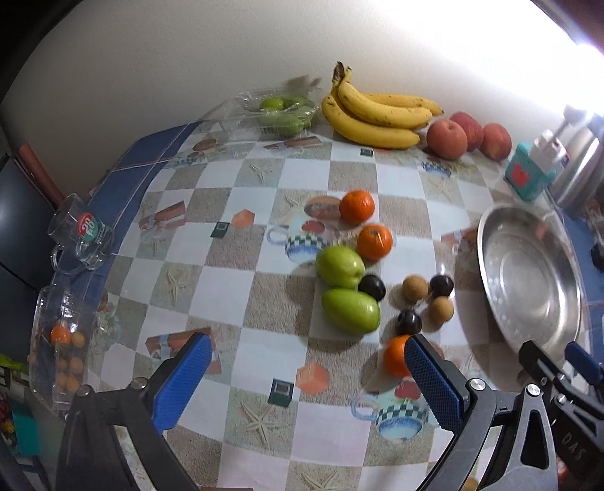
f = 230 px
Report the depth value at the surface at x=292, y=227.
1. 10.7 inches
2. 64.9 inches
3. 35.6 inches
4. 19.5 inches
1
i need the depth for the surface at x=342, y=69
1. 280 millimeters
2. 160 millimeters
1
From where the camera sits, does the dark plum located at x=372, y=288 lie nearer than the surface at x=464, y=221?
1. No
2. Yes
2
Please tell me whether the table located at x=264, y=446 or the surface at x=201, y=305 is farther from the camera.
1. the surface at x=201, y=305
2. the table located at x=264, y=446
1
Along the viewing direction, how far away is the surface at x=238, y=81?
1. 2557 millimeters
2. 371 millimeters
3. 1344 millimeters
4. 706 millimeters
2
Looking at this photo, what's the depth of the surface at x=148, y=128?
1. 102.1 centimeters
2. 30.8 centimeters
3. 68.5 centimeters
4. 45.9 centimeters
4
